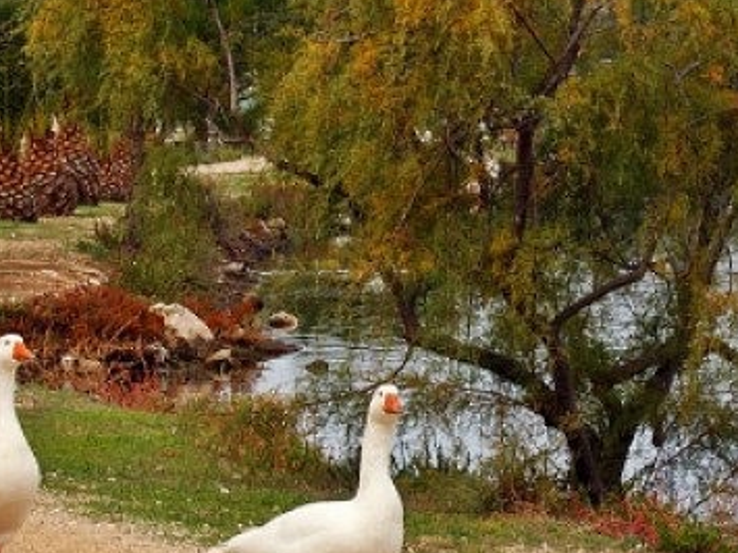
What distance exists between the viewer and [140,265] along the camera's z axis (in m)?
36.6

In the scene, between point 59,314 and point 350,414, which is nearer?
point 350,414

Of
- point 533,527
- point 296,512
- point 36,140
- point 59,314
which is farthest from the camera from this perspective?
point 36,140

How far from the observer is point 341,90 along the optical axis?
2162 cm

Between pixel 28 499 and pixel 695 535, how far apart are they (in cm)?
783

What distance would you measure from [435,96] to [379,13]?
0.90 metres

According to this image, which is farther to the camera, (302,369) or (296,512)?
(302,369)

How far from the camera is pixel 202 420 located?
75.1 feet

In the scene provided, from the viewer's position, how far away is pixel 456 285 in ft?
74.7

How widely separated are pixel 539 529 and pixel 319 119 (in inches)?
182

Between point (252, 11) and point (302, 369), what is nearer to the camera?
point (252, 11)

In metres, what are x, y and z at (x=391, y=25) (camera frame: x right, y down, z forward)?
(0.20, -2.23, 21.61)

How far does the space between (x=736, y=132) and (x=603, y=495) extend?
3.76 m

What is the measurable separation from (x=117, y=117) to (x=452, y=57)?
473cm

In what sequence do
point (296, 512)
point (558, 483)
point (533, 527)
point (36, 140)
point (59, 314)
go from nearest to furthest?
point (296, 512), point (533, 527), point (558, 483), point (59, 314), point (36, 140)

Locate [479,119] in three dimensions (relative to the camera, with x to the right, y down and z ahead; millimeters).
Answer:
(1012, -1442, 22312)

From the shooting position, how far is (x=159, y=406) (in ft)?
92.0

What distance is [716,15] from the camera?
21791mm

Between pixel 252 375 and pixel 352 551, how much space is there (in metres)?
25.7

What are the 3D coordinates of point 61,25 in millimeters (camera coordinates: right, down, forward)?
(-3167, -2579, 24948)

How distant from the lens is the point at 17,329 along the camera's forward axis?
33.9 metres

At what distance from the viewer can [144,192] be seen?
1003 inches

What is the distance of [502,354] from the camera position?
2366 centimetres
